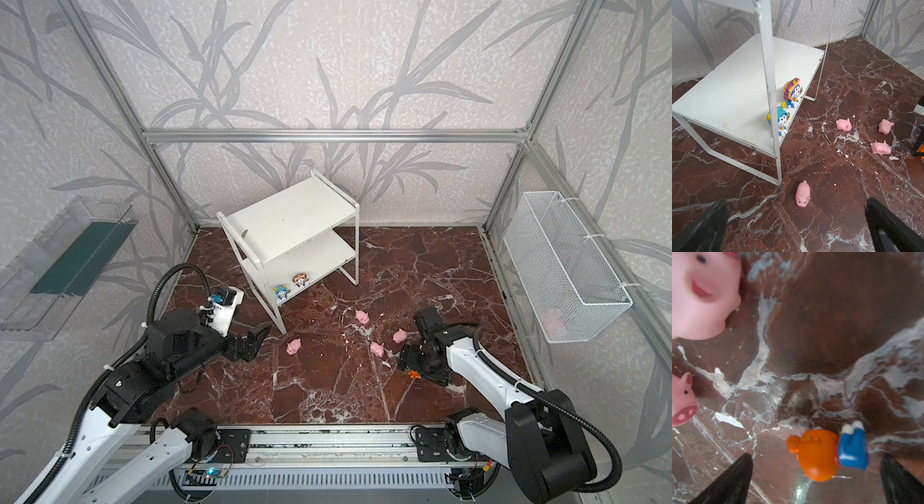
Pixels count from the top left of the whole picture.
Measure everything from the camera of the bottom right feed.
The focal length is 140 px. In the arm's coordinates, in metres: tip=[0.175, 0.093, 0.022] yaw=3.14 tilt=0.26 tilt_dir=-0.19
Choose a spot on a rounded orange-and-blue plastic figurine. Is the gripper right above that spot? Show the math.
Rounded orange-and-blue plastic figurine: pixel (820, 448)
Where the gripper would land: (812, 460)
Error right in the picture ≈ 0.006 m
Error up in the picture ≈ 0.017 m
Picture right, in the arm's axes = (cos(yaw), sin(yaw)) = (cos(3.14), sin(3.14)) = (-1.000, 0.002)
Picture up, in the arm's axes = (-sin(yaw), cos(yaw)) = (-0.002, -1.000)
Move = error right × picture right + error up × picture up = 0.006 × (-1.000, 0.002) + 0.017 × (-0.002, -1.000) = (-0.006, -0.017) m
Goal = tip + move = (0.175, 0.093) + (-0.006, -0.017) = (0.169, 0.076) m
Distance to move = √((-0.006)² + (-0.017)²) = 0.018 m
Lined up (within 0.02 m)? 0.018 < 0.02, so yes
